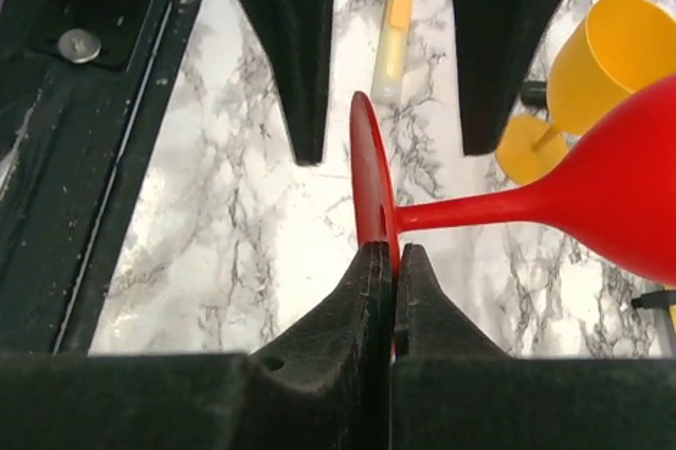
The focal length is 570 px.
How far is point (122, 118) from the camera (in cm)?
42.8
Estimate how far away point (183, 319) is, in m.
0.385
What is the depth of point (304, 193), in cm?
44.4
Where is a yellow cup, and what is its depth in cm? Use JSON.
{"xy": [626, 45], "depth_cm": 41.6}
